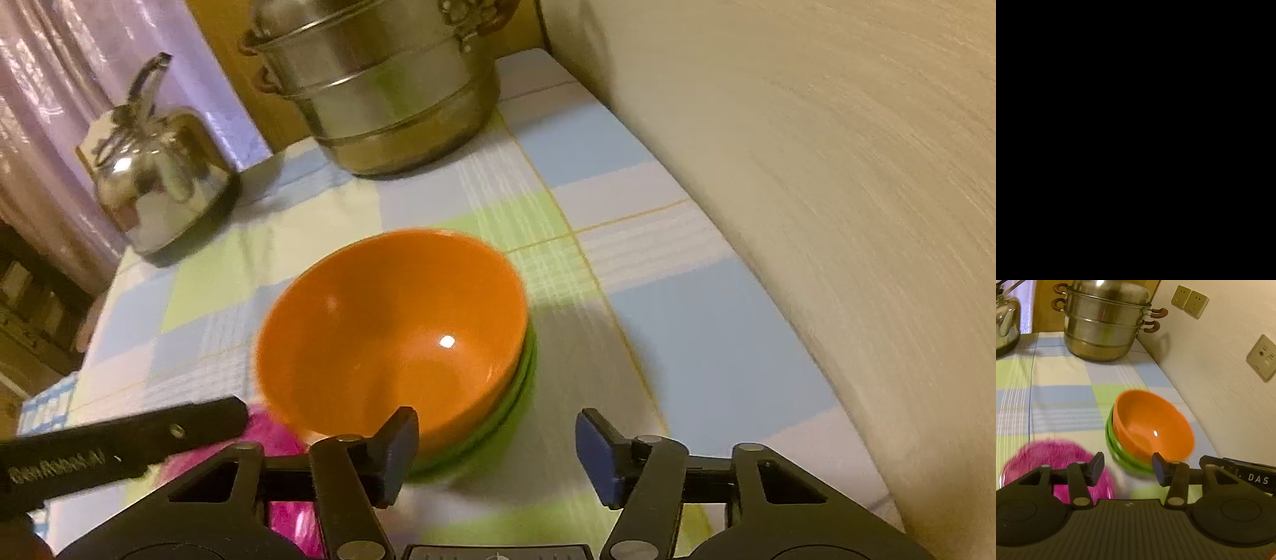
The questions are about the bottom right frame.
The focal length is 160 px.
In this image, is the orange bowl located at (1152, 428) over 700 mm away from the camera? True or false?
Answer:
false
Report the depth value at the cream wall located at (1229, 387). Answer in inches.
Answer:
15.2 in
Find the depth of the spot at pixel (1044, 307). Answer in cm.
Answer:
44.2 cm
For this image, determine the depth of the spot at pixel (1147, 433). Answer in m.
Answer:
0.330 m
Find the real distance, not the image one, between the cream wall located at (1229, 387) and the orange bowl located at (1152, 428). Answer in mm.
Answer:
257 mm
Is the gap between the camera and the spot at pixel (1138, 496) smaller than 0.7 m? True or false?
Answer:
true
